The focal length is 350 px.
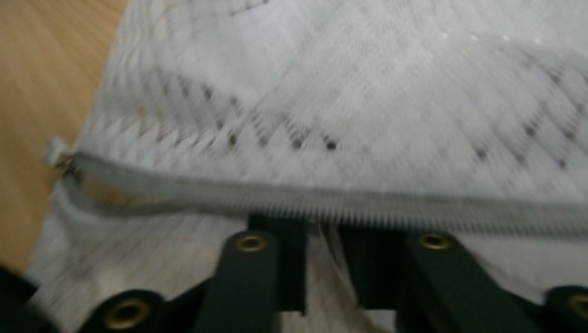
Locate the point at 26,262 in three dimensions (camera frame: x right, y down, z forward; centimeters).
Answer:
(-8.6, 3.1, 11.1)

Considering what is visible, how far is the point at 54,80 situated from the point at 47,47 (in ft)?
0.084

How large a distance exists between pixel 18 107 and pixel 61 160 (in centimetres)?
4.4

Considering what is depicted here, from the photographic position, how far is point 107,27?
185 mm

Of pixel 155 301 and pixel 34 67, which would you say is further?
pixel 34 67

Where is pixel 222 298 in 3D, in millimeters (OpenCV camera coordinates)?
(-12, 22, 57)

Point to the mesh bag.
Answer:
(402,91)

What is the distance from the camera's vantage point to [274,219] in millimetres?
84

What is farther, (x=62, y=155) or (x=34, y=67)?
(x=34, y=67)

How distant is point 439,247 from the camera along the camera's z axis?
2.72 inches

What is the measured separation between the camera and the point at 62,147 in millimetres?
146

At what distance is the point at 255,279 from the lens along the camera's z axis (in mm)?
61

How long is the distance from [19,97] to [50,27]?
0.048 metres

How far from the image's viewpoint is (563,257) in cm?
9.2

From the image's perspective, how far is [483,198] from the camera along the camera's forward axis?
88 mm

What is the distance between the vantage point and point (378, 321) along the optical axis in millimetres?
90

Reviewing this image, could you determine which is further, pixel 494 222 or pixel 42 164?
pixel 42 164

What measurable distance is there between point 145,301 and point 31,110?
0.479 feet
